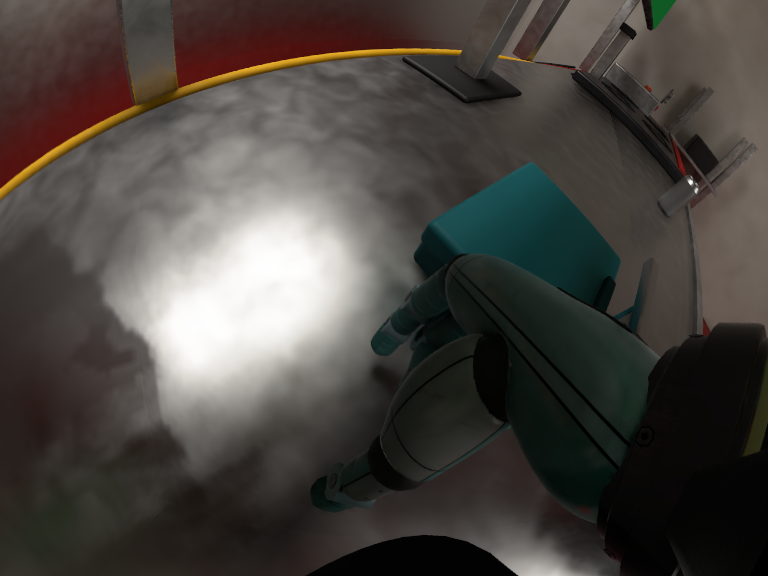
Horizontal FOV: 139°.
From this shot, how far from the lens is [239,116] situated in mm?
340

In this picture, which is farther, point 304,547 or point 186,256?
point 186,256

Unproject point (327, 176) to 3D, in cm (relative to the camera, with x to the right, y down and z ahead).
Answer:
(-6.2, -12.2, 32.9)

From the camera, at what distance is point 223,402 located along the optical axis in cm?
20.2

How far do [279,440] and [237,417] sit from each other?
1.38 inches

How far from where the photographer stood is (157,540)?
135 millimetres

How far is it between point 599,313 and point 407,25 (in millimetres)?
2557

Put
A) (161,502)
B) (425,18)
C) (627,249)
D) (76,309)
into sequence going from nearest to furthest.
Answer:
(161,502)
(76,309)
(627,249)
(425,18)

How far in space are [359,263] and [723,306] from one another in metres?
4.376

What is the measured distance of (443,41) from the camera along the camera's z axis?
2132 millimetres

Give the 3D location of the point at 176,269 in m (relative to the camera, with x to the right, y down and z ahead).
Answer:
(-0.180, -0.016, 0.235)

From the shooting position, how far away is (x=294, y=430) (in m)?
0.209

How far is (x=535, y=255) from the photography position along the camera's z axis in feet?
0.788

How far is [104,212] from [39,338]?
14.4 cm

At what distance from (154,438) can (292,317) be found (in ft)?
0.491

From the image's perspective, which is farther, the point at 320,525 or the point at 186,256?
the point at 186,256

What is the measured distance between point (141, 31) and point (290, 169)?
34.3 cm

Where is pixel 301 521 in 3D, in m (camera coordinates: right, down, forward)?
(-0.059, 0.167, 0.179)

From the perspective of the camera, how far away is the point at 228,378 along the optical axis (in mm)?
212

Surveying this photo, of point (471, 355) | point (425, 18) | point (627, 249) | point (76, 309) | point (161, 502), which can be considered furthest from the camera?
point (425, 18)

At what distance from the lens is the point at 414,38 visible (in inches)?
75.67

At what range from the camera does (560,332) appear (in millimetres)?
69

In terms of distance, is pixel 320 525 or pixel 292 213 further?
pixel 292 213
